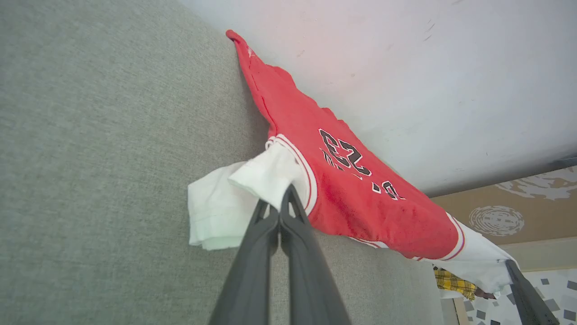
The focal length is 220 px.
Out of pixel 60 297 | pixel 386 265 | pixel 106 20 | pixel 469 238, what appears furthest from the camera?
pixel 386 265

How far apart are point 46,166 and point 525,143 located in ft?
3.775

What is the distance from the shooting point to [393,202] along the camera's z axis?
10.61 inches

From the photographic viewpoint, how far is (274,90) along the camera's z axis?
0.891 feet

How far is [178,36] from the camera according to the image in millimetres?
231

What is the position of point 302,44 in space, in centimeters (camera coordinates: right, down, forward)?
(3.2, -22.5, 44.6)

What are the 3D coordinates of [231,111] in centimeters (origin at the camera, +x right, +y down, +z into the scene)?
(-5.8, -4.7, 23.5)

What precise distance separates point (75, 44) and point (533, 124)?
1047 mm

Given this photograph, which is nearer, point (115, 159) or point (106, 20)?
point (115, 159)

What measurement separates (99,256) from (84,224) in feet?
0.066

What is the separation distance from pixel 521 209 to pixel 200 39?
3.843 ft

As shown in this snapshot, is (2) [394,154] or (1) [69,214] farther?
(2) [394,154]

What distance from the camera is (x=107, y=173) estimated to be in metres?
0.138

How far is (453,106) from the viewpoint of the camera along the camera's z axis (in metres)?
0.593

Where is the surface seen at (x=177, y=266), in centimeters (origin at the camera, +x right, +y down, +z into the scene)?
(-7.2, 7.3, 14.6)

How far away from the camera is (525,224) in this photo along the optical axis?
2.541 ft

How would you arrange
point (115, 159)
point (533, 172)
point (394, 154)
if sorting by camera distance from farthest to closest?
point (533, 172), point (394, 154), point (115, 159)

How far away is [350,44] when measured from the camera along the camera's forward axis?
17.47 inches

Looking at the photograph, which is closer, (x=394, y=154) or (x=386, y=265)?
(x=386, y=265)

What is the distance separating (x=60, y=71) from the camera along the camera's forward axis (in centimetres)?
14.1

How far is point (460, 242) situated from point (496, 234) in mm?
811

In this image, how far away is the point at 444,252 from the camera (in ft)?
0.950

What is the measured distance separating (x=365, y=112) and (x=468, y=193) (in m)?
0.694
